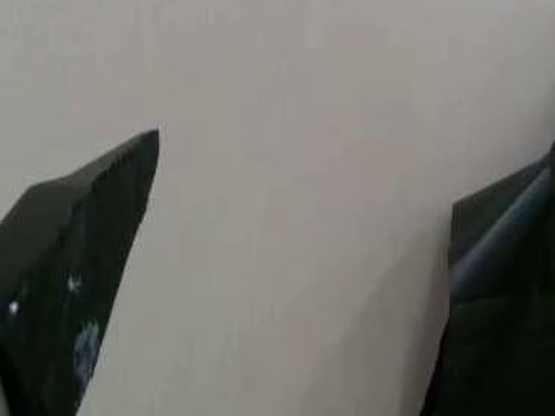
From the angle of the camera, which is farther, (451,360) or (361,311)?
(361,311)

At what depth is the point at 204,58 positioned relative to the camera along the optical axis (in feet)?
1.150

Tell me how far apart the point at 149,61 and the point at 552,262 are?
0.312 meters

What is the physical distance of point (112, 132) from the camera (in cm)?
36.2

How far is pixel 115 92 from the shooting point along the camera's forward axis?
356mm

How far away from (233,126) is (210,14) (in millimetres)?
61

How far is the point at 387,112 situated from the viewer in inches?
14.06

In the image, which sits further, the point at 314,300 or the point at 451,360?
the point at 314,300

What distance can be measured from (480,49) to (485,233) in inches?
3.98

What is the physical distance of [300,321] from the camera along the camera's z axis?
39.2 cm

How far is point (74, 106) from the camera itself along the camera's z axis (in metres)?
0.359

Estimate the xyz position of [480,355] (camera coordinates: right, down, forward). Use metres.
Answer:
(0.143, 0.077, 0.346)

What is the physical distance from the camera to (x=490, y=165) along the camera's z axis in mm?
365

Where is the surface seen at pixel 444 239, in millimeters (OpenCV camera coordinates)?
(129, 18, 379)

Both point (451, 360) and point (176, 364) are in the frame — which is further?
point (176, 364)

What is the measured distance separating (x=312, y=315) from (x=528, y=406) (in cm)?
17.7

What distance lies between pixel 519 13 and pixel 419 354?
0.691 feet

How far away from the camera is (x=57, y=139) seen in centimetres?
36.4

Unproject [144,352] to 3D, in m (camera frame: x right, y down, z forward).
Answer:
(-0.101, 0.083, 0.398)

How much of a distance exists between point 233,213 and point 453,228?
16.0 cm

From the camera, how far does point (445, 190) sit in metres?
0.369
